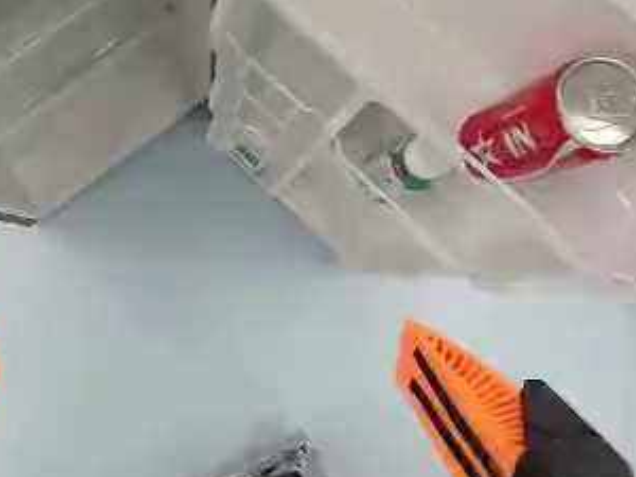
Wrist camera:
Which object, the rail at (516, 191) or the green-capped bottle at (416, 162), has more distance to the camera? Reply in plain English.
=> Out of the rail at (516, 191) and the green-capped bottle at (416, 162), the one further from the camera is the green-capped bottle.
Let me know the depth of the red can at (516, 130). Answer in cm. Roughly is fine. Reply in plain English.
=> Relative to the camera, the red can at (516, 130) sits at a depth of 33 centimeters.
If I drew a straight line from the rail at (516, 191) to the green-capped bottle at (416, 162), how long would it be (cm)? Roughly is fine. Reply in plain English.
=> From the rail at (516, 191) to the green-capped bottle at (416, 162) it is 10 centimeters.
Please give distance of pixel (221, 13) from pixel (304, 414). Answer in cm. Roughly is fine. Reply in plain English.
=> The segment joining pixel (221, 13) and pixel (304, 414) has a length of 76 centimeters.
How far from the camera would you say pixel (304, 414) is (cm)? Roughly is fine. Reply in plain English.
=> From where the picture was taken, pixel (304, 414) is about 98 centimeters away.
